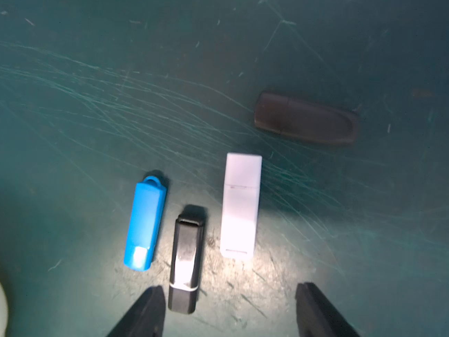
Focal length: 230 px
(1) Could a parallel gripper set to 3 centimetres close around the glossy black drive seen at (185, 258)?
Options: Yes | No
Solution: Yes
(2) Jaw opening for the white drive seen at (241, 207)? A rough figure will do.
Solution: 2 centimetres
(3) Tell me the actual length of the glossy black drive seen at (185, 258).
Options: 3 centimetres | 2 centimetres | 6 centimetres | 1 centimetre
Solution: 6 centimetres
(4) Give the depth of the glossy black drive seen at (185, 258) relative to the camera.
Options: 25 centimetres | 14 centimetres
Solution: 14 centimetres
